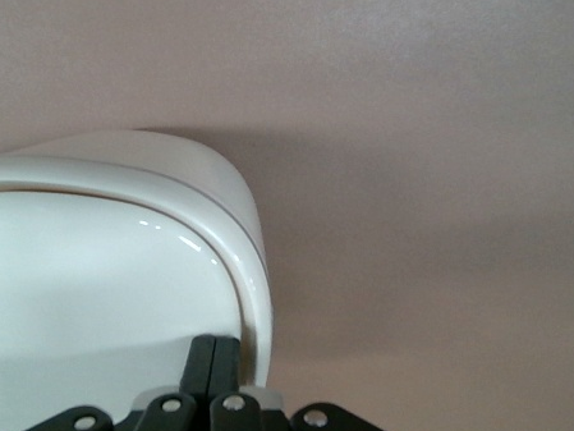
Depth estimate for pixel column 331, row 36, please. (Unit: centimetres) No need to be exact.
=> The estimated depth of pixel column 331, row 36 from the camera is 26 centimetres.
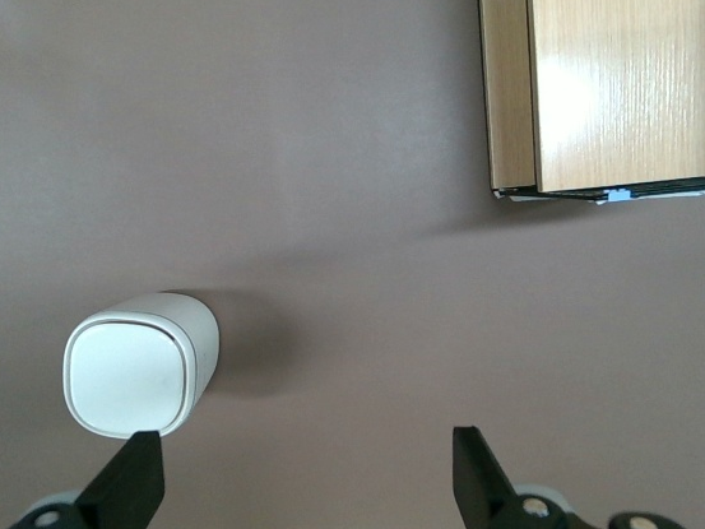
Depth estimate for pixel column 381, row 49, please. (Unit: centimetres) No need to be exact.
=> The estimated depth of pixel column 381, row 49 from the camera is 57 centimetres.
